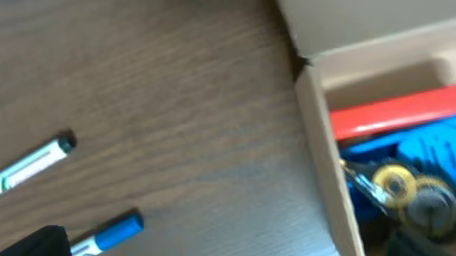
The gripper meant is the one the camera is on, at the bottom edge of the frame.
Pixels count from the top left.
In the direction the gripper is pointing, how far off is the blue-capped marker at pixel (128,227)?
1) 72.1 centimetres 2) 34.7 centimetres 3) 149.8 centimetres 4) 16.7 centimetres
4
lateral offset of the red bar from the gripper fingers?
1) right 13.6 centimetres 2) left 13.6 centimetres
1
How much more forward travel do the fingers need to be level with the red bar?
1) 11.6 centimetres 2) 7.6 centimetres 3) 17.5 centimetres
3
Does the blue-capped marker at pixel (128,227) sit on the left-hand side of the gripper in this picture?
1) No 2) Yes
2
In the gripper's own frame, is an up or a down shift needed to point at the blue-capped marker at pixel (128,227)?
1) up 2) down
2
